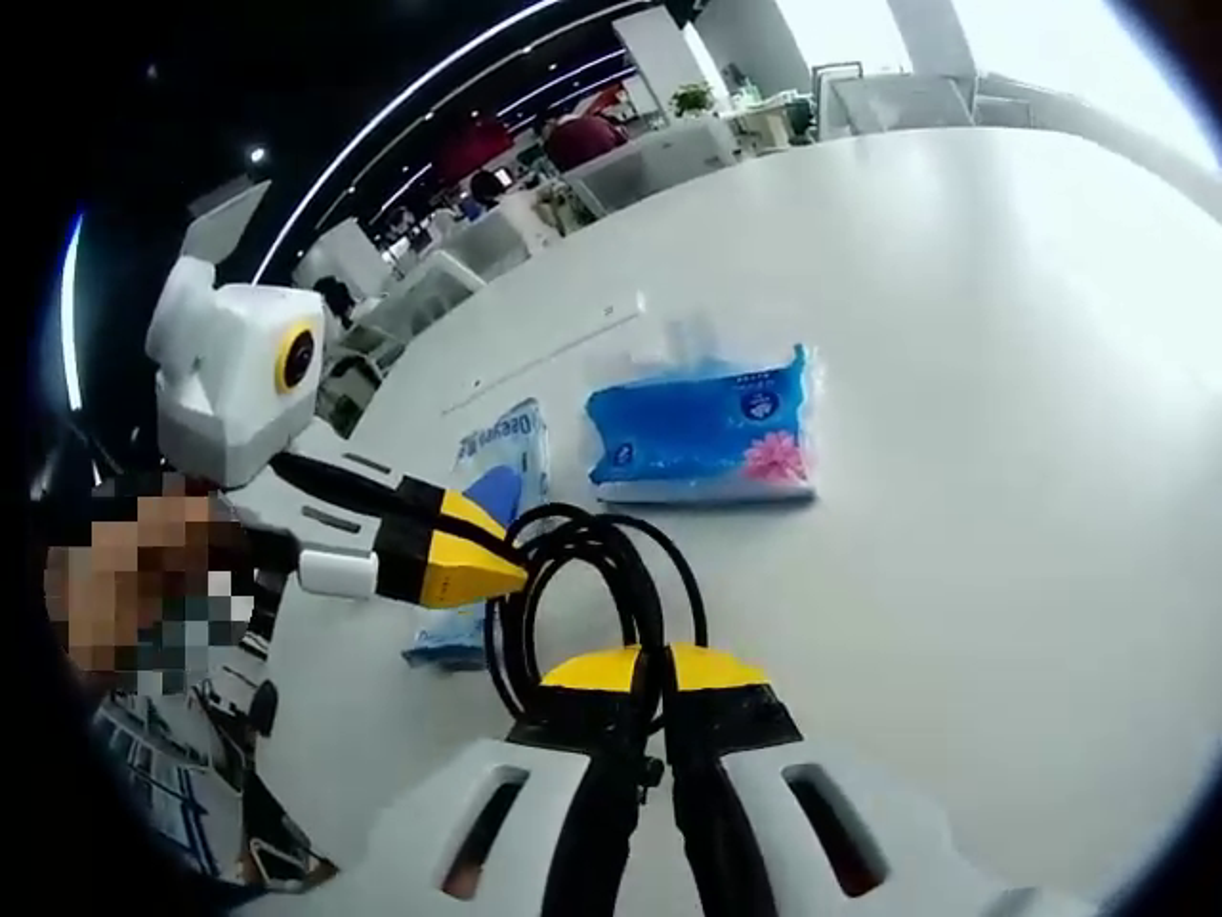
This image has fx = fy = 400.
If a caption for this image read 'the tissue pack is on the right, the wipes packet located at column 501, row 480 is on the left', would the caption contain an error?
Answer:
no
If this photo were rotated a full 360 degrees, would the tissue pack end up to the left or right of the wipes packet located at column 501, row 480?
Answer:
right
